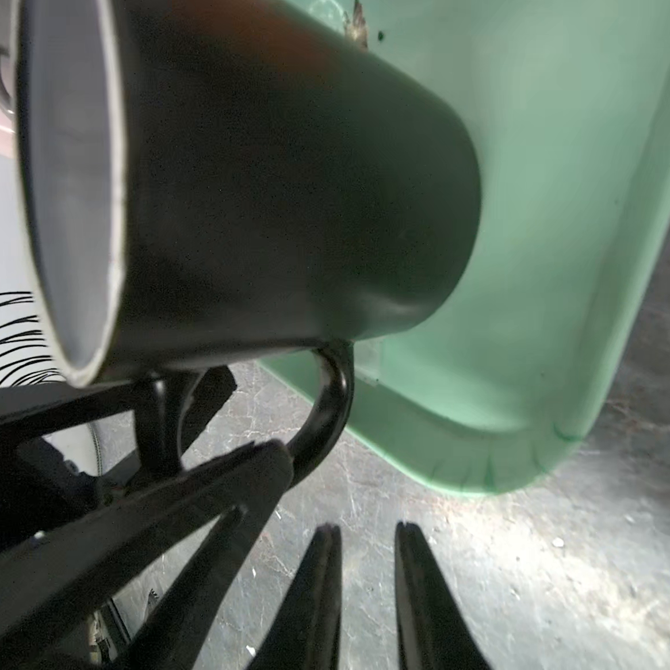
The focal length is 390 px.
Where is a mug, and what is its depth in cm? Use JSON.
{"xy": [250, 177], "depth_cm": 6.5}
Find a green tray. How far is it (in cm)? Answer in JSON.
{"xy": [576, 72], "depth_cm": 9.7}
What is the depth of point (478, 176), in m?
0.116
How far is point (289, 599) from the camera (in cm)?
6.9
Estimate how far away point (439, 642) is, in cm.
6.0
